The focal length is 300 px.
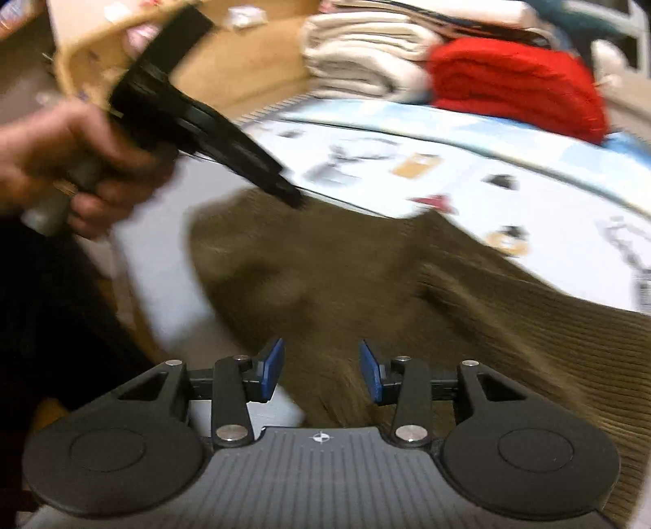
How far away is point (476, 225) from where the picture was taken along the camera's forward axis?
387mm

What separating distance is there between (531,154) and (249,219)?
2.006ft

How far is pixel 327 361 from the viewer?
0.256m

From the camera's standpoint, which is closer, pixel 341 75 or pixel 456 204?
pixel 456 204

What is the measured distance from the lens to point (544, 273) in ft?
0.974

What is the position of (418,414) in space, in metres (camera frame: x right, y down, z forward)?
(0.023, 0.033, 0.064)

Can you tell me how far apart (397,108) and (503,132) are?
368 mm

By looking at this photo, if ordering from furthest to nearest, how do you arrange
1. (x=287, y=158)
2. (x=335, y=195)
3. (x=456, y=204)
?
(x=287, y=158)
(x=335, y=195)
(x=456, y=204)

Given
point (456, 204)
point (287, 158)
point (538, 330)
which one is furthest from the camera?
point (287, 158)

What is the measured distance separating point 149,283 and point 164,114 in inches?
13.74

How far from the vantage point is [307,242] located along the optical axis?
0.384m

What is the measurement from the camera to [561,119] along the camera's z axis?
21.36 inches

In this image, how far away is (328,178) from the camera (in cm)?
56.6

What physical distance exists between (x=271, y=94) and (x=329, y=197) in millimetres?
893

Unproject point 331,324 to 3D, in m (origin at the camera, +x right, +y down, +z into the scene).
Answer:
(0.009, 0.048, 0.285)

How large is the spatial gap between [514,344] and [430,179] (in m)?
0.371

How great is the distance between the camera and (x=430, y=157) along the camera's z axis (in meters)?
0.572

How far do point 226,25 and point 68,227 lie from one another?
1.165m

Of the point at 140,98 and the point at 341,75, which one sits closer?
the point at 140,98

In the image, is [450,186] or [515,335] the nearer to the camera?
[515,335]

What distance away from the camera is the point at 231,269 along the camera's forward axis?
1.228ft

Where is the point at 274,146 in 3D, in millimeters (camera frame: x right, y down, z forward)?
(-132, -352, 782)

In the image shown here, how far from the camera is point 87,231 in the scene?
167mm
